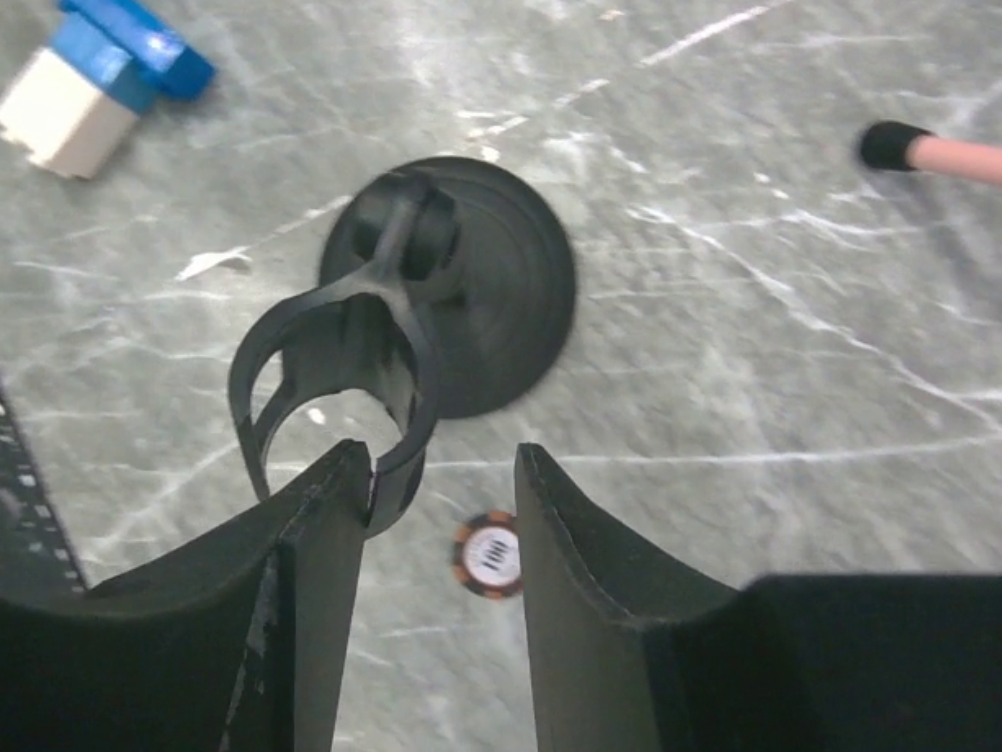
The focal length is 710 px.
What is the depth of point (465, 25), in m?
0.32
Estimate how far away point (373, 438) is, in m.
0.33
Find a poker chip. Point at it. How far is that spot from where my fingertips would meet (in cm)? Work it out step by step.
Where the fingertips would meet: at (438, 453), depth: about 14.9 cm
Poker chip: at (484, 543), depth: about 32.1 cm
Forward = object depth - fingertip depth = 32.1 - 14.9 = 17.2 cm
Right of the fingertips: about 1.4 cm
Down from the fingertips: about 6.2 cm
Straight-line distance = sqrt(forward^2 + right^2 + down^2) = sqrt(17.2^2 + 1.4^2 + 6.2^2) = 18.3 cm
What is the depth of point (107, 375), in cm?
33.1
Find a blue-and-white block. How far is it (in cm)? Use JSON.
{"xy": [118, 61], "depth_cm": 29.4}
